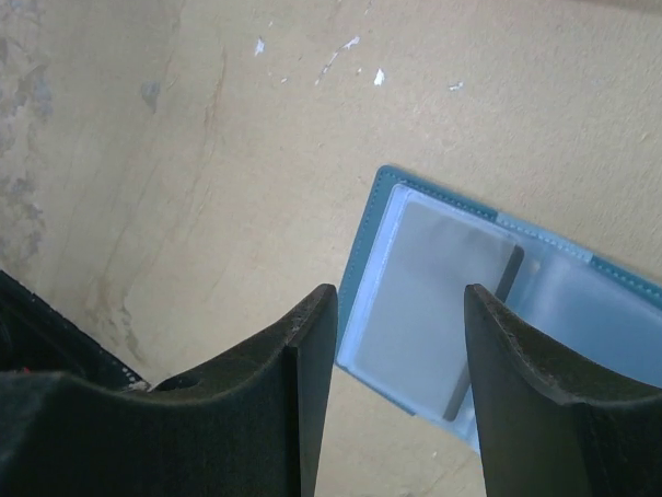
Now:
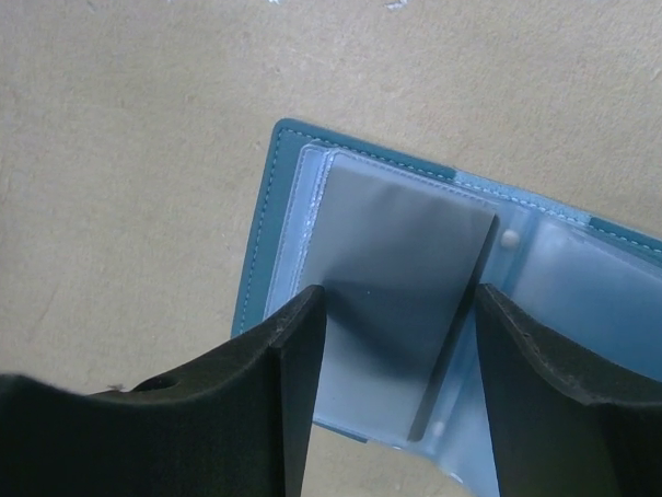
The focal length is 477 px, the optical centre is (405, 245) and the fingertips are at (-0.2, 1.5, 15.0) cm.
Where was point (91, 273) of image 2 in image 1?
[247, 258]
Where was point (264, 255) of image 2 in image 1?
[360, 259]
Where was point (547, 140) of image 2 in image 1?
[559, 184]
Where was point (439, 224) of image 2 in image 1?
[477, 250]
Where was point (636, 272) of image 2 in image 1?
[622, 298]
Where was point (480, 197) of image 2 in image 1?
[513, 233]
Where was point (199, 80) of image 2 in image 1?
[328, 134]
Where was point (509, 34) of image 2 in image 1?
[532, 107]
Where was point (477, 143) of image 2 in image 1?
[506, 184]
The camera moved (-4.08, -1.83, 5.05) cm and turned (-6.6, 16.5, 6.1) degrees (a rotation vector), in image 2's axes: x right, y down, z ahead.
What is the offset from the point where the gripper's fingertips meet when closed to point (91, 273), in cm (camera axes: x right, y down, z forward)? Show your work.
In image 1: (247, 258)
Lens distortion: small
With the camera's turn undone = (247, 258) rotated by (6.6, -16.5, -6.1) degrees = (73, 228)
Shift in y = 228 - 273 = -45 px
Pixels from centre = 228 - 245 = -17 px
Depth = (focal length · move down - pixels from centre · move ahead) / shift = (477 · (-1.83) - (-17) · 5.05) / (-45) = (-872.91 - (-85.85)) / (-45) = -787.06 / (-45) = 17.5 cm
Right of the camera ≈ -11.7 cm
Down from the camera ≈ 1.0 cm
Offset = (right, down, depth) - fingertips = (-11.7, 1.0, 17.5) - (-0.2, 1.5, 15.0) = (-11.5, -0.5, 2.5) cm
Would closing now pinch that exact spot? no
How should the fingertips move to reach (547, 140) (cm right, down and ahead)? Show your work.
In image 1: (559, 184)
Lens distortion: small
With the camera's turn undone = (559, 184) rotated by (6.6, -16.5, -6.1) degrees = (409, 122)
Shift in x = 409 - 547 = -138 px
Pixels from centre = 409 - 405 = 4 px
Depth = (focal length · move right - pixels from centre · move ahead) / shift = (477 · (-4.08) - 4 · 5.05) / (-138) = (-1946.16 - 20.2) / (-138) = -1966.36 / (-138) = 14.2 cm
Right of the camera = (x - centre x) · depth / focal length = (547 - 405) · 14.2 / 477 = 4.2 cm
Down from the camera = (y - centre y) · depth / focal length = (140 - 245) · 14.2 / 477 = -3.1 cm
Offset = (right, down, depth) - fingertips = (4.2, -3.1, 14.2) - (-0.2, 1.5, 15.0) = (4.4, -4.6, -0.8) cm
Would closing now pinch that exact spot? no
